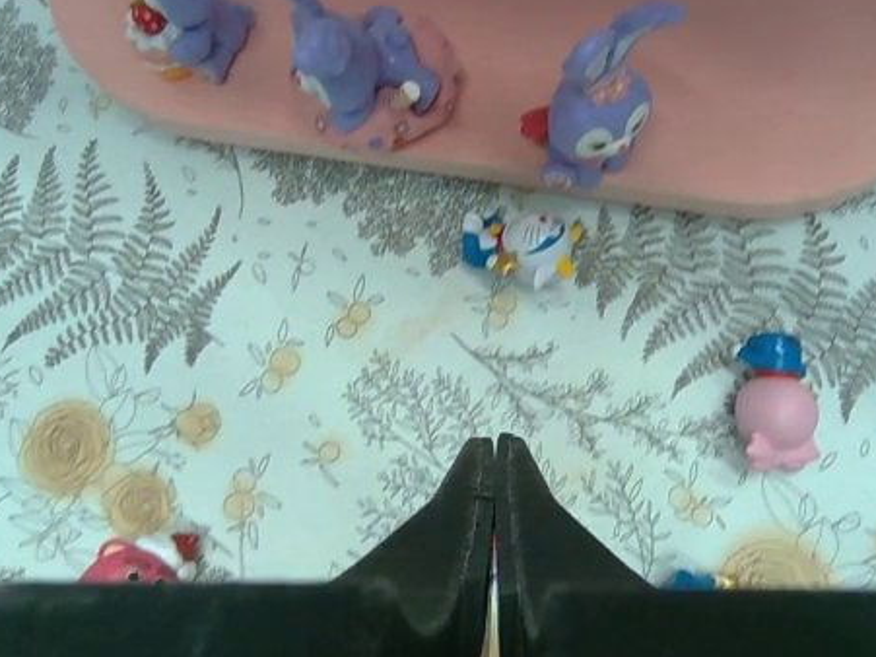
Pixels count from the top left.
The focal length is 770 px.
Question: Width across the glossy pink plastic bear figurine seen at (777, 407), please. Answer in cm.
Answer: Roughly 2.9 centimetres.

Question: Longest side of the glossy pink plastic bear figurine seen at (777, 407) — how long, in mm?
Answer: Roughly 50 millimetres.

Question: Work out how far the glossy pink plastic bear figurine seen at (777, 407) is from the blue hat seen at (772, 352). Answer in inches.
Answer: Roughly 0.9 inches.

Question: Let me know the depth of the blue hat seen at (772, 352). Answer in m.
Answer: Roughly 0.284 metres.

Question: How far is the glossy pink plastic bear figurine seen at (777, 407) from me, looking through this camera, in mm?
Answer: Roughly 275 millimetres.

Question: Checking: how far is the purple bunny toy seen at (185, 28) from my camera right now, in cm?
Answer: Roughly 29.3 centimetres.

